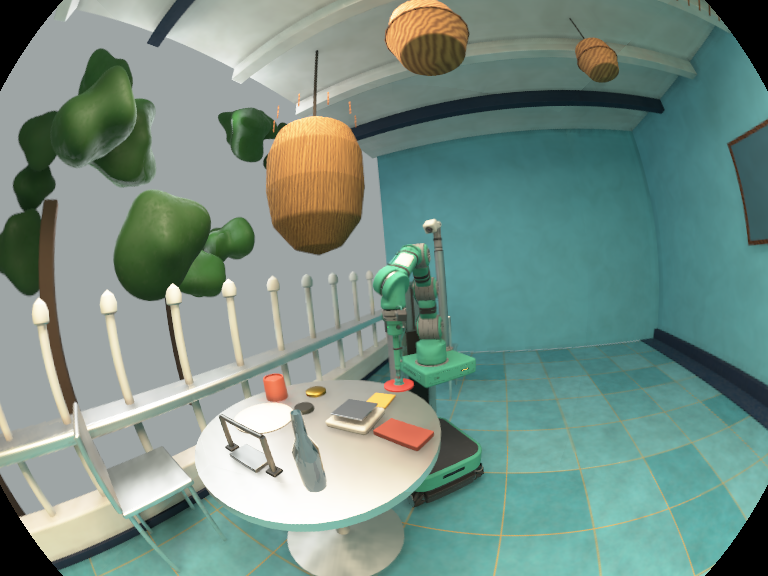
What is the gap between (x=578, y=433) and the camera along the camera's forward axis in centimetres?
135.0

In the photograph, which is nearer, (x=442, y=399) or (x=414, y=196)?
(x=442, y=399)

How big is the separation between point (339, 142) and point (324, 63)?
133.3 centimetres

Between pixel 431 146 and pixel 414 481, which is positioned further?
pixel 431 146

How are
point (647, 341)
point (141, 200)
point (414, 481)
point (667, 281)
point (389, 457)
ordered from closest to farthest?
1. point (414, 481)
2. point (389, 457)
3. point (141, 200)
4. point (667, 281)
5. point (647, 341)

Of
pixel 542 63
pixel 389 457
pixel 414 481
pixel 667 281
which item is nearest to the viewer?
pixel 414 481

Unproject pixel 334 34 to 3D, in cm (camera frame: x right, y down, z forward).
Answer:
(-41.2, -211.2, 140.2)

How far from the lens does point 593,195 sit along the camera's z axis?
2.780m

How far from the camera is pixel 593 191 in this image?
277.1 centimetres

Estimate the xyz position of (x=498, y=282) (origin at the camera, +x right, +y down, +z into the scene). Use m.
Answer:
(1.662, -0.080, 3.526)

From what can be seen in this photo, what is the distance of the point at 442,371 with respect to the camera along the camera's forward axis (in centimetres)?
115.1

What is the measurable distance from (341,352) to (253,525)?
202.6 centimetres

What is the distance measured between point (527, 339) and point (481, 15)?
12.969 feet

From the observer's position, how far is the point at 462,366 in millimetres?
1192

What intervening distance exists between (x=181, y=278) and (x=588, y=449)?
308.4cm

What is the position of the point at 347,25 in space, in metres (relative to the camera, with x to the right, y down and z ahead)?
(-0.295, -2.118, 1.316)

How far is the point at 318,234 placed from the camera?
1472 millimetres

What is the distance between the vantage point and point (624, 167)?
2.460m

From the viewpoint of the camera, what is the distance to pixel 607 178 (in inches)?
103.64

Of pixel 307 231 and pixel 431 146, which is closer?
pixel 307 231

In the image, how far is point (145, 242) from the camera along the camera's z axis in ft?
3.549

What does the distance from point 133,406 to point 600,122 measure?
573.3 cm

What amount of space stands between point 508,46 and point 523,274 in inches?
114.54
